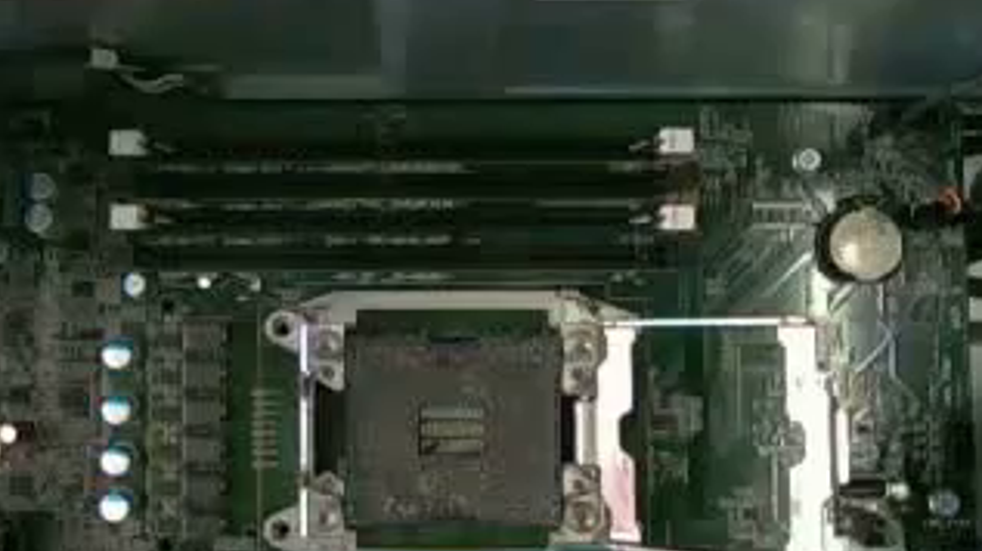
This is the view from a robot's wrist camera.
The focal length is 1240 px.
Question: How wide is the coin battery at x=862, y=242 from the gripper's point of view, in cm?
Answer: approx. 2.4 centimeters

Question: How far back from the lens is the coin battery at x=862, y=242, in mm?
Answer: approx. 335 millimeters

